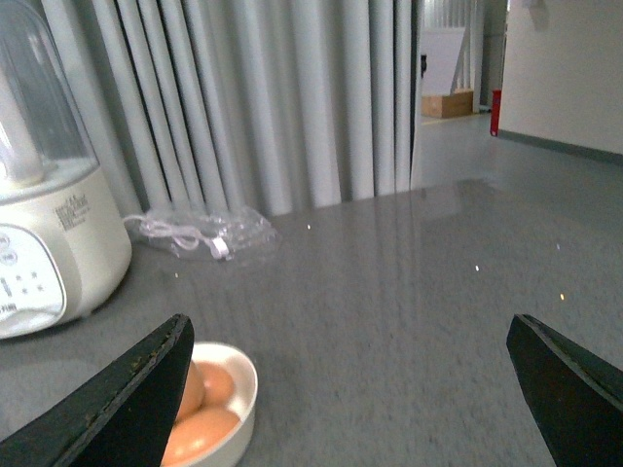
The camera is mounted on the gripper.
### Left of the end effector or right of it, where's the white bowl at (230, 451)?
Pretty sure it's left.

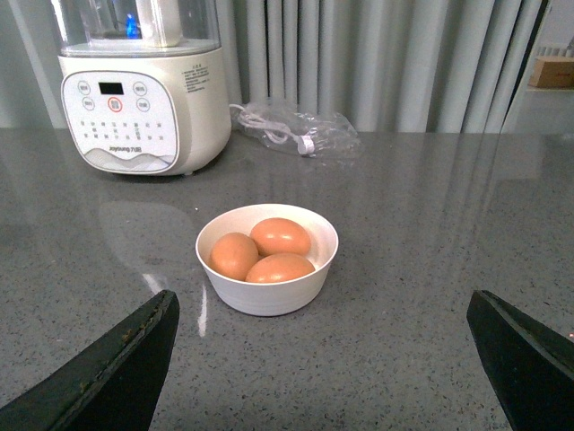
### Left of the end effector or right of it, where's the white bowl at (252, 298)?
Pretty sure it's left.

